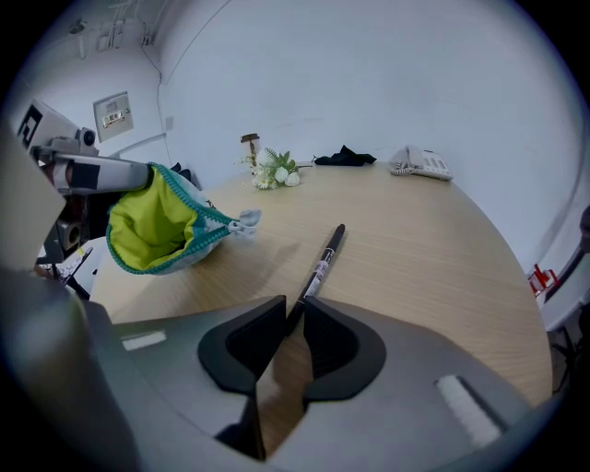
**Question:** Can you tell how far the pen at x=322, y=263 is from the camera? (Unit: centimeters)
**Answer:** 13.9

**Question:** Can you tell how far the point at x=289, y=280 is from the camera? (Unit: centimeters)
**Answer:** 13.9

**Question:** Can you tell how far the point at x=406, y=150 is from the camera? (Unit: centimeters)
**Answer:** 43.6

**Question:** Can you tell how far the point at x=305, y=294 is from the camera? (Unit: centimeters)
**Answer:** 12.7

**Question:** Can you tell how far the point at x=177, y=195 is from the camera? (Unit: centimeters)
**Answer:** 10.1

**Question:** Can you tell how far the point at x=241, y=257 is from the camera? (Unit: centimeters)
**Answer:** 17.8

